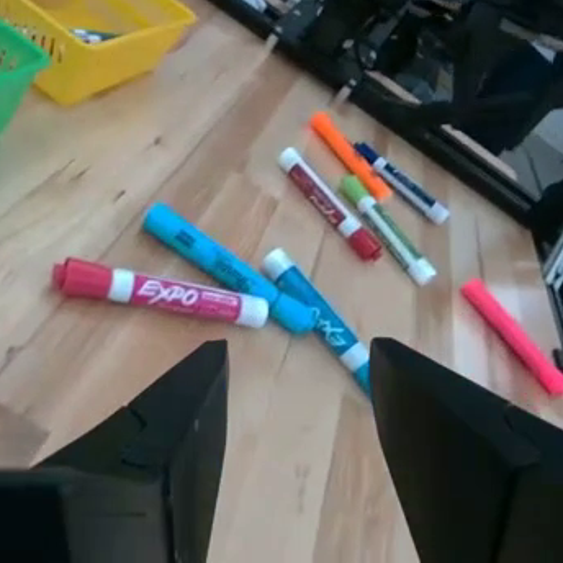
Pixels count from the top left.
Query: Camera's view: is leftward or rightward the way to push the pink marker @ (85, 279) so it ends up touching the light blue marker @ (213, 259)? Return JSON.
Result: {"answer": "rightward"}
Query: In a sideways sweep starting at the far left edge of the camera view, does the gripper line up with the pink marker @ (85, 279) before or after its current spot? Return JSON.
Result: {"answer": "before"}
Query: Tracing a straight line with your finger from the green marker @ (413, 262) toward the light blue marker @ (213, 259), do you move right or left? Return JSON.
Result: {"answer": "left"}
